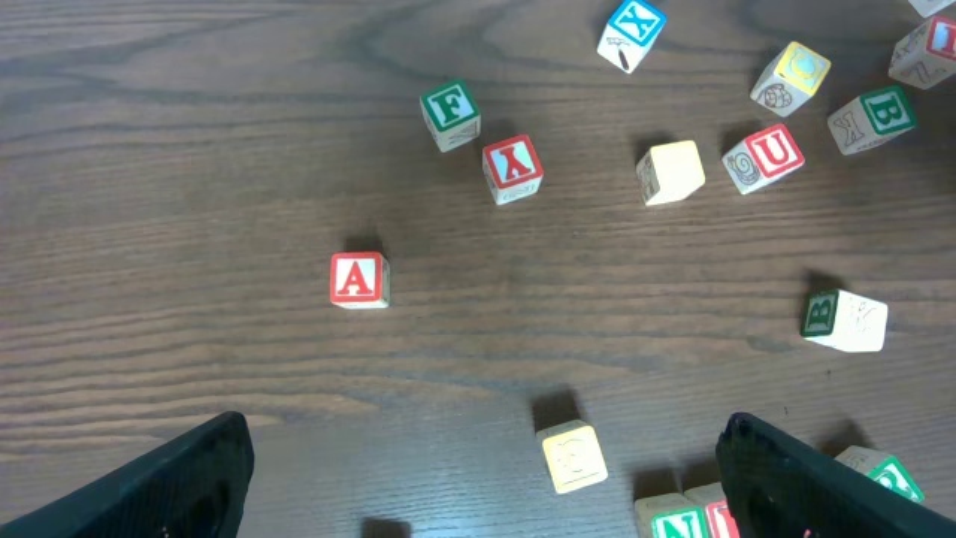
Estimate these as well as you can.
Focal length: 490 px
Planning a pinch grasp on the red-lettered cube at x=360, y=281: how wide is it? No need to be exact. 3 centimeters.
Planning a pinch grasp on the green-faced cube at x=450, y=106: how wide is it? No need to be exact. 3 centimeters.
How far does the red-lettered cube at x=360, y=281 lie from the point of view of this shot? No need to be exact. 29 centimeters.
